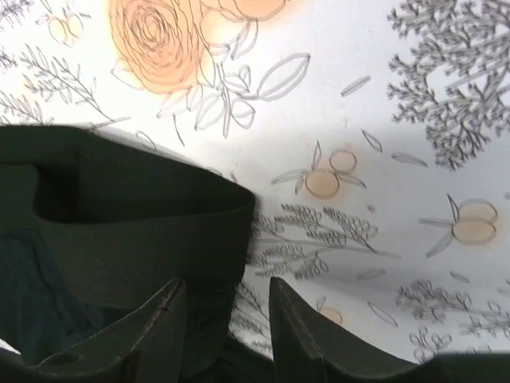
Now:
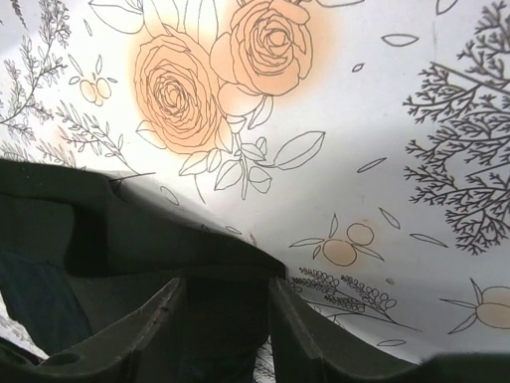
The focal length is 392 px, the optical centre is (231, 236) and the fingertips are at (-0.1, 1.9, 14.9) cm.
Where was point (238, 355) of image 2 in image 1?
[209, 296]
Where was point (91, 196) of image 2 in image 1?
[59, 150]
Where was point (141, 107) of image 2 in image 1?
[117, 44]
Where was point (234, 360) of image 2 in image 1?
[205, 302]
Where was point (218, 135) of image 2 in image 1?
[199, 69]
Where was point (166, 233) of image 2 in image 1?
[144, 178]
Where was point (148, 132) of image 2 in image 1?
[124, 72]
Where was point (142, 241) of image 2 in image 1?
[118, 189]
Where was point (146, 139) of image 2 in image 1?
[122, 80]
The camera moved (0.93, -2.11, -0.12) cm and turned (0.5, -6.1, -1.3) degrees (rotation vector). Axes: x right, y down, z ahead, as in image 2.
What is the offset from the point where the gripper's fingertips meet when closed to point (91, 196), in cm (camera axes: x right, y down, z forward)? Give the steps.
In image 1: (59, 150)
Lens distortion: small
Without the rotation = (59, 150) rotated by (-0.5, 6.1, 1.3) degrees = (109, 154)
Shift in y = 154 - 196 = -42 px
Pixels from centre = 154 - 236 = -82 px
Depth = (focal length * move down - pixels from centre * move ahead) / shift = (392 * (-2.11) - (-82) * (-0.12)) / (-42) = (-827.12 - 9.84) / (-42) = -836.96 / (-42) = 19.9 cm
Right of the camera = (x - centre x) * depth / focal length = (91 - 231) * 19.9 / 392 = -7.1 cm
Down from the camera = (y - centre y) * depth / focal length = (196 - 236) * 19.9 / 392 = -2.0 cm
Offset = (right, down, depth) - fingertips = (-7.1, -2.0, 19.9) - (-0.1, 1.9, 14.9) = (-7.0, -3.9, 5.0) cm
Would closing now pinch that exact spot? no
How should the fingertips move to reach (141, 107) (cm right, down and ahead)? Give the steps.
In image 1: (117, 44)
Lens distortion: small
Without the rotation = (117, 44) rotated by (-0.5, 6.1, 1.3) degrees = (166, 51)
Shift in y = 51 - 107 = -56 px
Pixels from centre = 51 - 236 = -185 px
Depth = (focal length * move down - pixels from centre * move ahead) / shift = (392 * (-2.11) - (-185) * (-0.12)) / (-56) = (-827.12 - 22.2) / (-56) = -849.32 / (-56) = 15.2 cm
Right of the camera = (x - centre x) * depth / focal length = (141 - 231) * 15.2 / 392 = -3.5 cm
Down from the camera = (y - centre y) * depth / focal length = (107 - 236) * 15.2 / 392 = -5.0 cm
Offset = (right, down, depth) - fingertips = (-3.5, -5.0, 15.2) - (-0.1, 1.9, 14.9) = (-3.4, -6.9, 0.3) cm
Would closing now pinch that exact spot? no
